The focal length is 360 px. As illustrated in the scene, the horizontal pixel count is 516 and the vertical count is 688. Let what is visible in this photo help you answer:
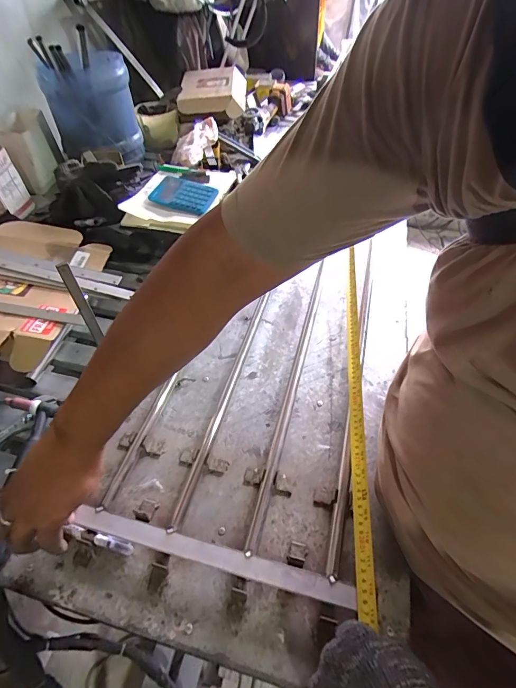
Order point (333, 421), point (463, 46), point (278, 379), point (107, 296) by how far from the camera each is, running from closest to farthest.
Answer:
1. point (463, 46)
2. point (333, 421)
3. point (278, 379)
4. point (107, 296)

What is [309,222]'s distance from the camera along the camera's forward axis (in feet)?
1.023

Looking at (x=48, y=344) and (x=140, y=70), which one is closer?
(x=48, y=344)

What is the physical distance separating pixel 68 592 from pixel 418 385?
46.3 cm

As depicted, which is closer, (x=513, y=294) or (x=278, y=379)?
(x=513, y=294)

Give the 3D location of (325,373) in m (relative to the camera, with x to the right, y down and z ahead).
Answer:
(0.118, 0.051, 0.639)

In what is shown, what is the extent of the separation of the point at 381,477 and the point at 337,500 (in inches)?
2.79

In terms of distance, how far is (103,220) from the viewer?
881 millimetres

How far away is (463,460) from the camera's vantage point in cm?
30.6

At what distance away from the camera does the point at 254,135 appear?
1.310 metres

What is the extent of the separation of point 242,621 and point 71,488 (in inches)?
9.53

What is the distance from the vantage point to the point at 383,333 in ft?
2.352

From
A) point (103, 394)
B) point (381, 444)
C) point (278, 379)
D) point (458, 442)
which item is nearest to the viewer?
point (458, 442)

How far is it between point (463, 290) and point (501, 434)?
114 mm

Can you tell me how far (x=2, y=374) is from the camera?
66.4 centimetres

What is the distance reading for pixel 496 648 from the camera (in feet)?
1.347

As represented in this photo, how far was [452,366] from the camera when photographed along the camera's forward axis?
0.312 m

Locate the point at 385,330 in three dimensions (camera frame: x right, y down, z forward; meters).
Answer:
(0.252, -0.027, 0.720)

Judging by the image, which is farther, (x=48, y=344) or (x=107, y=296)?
(x=107, y=296)

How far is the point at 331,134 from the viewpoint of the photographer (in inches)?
10.57

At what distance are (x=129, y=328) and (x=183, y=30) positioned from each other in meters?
1.429

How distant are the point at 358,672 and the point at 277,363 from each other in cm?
43.5

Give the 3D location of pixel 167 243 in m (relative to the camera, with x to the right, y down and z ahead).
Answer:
(-0.227, -0.252, 0.917)
